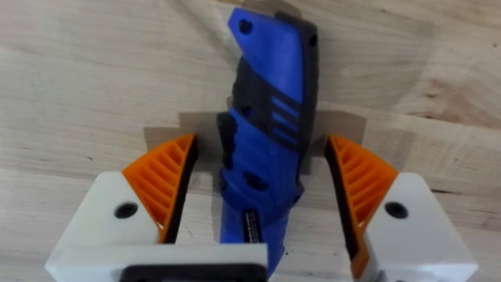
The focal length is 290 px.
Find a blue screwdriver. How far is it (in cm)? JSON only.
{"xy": [266, 124], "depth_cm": 15.7}
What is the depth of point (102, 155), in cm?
20.9
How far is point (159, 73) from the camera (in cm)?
18.1
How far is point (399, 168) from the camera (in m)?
0.224
